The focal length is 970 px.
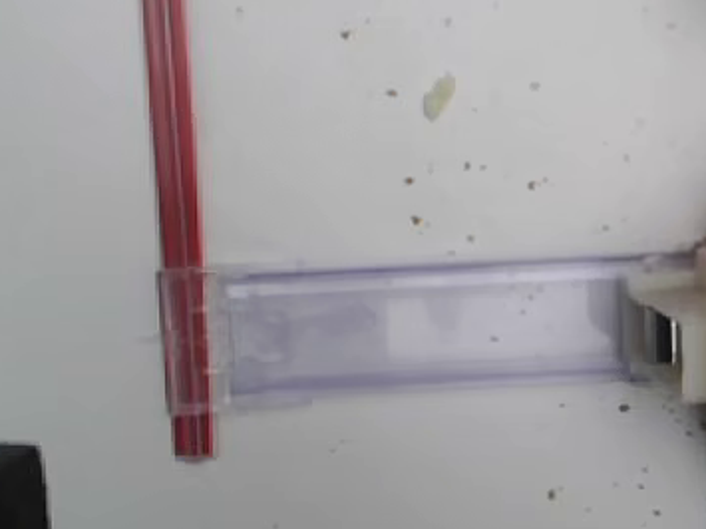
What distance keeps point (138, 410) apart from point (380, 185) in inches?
3.51

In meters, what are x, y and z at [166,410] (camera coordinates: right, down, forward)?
(-0.050, 0.040, 0.264)

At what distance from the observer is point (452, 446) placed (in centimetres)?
26.7

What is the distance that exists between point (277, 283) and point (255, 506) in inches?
2.50

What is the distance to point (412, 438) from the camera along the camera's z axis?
0.266 metres

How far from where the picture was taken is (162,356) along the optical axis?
26.2 cm

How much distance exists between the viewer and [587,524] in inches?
10.68

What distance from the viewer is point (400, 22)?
248 mm

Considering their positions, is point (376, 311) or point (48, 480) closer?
point (48, 480)

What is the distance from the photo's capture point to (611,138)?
253 millimetres

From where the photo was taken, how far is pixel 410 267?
0.258 meters

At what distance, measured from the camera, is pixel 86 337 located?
0.260 m

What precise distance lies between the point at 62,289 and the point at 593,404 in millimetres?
146

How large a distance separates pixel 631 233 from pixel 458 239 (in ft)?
0.151

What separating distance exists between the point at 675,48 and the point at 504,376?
0.096 meters

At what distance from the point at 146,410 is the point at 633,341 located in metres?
0.131

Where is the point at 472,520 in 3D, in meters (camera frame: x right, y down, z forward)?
(0.033, 0.071, 0.270)

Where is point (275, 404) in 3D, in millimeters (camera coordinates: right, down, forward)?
(-21, 38, 263)

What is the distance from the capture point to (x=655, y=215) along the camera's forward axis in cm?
25.6

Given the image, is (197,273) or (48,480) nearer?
(48,480)
